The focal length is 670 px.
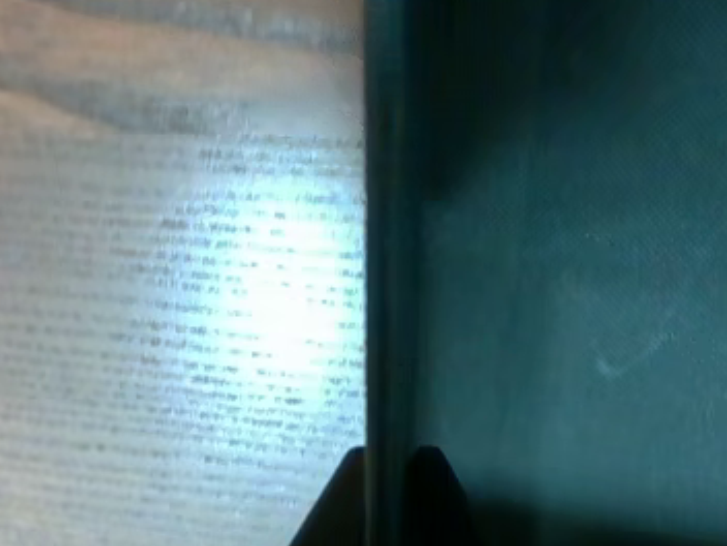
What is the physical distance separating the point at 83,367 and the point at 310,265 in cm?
5.8

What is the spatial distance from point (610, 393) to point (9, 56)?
132 mm

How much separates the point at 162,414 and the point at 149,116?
6.7 centimetres

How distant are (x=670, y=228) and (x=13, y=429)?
0.151 m

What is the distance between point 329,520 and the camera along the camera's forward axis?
7.2 cm

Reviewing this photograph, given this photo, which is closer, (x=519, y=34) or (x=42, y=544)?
(x=519, y=34)

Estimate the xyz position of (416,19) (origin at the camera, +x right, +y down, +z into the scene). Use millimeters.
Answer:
(9, -43, 111)

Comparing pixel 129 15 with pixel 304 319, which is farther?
pixel 304 319

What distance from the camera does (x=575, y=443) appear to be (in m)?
0.137

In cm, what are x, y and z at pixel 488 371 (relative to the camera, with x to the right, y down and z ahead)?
(2.5, 2.0, 13.5)

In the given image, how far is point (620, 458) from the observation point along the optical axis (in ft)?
0.450

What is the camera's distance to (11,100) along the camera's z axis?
12.7 cm

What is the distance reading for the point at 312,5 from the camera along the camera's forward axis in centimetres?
11.3

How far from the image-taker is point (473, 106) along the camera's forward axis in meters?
0.116

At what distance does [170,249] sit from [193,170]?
0.70 inches

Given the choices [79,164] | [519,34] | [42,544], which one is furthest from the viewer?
[42,544]

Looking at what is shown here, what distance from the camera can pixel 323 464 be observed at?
15.4cm

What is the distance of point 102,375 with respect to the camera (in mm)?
151

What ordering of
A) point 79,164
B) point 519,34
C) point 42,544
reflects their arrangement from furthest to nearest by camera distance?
point 42,544 > point 79,164 > point 519,34

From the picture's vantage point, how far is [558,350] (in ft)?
0.432

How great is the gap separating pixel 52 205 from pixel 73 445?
6.0 centimetres

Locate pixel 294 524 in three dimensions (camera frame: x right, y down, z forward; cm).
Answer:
(-1.6, 5.9, 16.2)
